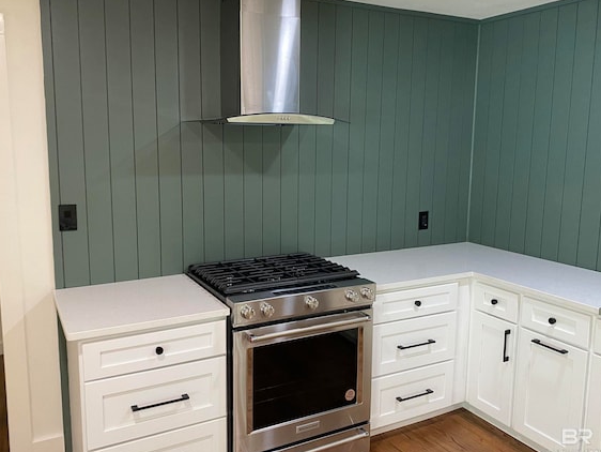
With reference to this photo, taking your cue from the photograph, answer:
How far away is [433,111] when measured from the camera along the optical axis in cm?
338

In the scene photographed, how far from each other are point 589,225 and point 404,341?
1.20 meters

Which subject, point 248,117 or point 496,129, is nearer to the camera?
point 248,117

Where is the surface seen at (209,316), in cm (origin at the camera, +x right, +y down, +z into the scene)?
(-37, 36, 213)

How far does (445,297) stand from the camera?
9.21ft

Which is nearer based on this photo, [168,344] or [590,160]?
[168,344]

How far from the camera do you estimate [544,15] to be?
119 inches

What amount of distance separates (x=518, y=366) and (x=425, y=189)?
1245 millimetres

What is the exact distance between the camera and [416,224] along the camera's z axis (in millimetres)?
3432

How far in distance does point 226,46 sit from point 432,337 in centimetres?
181

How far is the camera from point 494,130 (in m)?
3.40

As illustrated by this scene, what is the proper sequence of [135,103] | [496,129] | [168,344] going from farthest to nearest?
1. [496,129]
2. [135,103]
3. [168,344]

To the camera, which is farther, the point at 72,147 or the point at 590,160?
the point at 590,160

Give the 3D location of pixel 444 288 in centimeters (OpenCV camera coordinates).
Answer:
(75, 33, 280)

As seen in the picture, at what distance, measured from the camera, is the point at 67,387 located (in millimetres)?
2501

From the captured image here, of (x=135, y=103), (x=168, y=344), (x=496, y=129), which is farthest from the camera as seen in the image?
(x=496, y=129)

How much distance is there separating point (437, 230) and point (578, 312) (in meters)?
1.27

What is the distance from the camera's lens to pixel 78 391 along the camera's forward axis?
2041 millimetres

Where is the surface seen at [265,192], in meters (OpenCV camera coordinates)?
(-0.19, -0.18, 2.88)

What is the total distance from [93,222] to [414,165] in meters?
1.94

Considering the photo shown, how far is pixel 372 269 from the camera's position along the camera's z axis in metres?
2.88

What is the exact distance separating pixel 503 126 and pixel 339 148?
3.56 ft

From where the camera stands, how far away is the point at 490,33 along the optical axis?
337cm
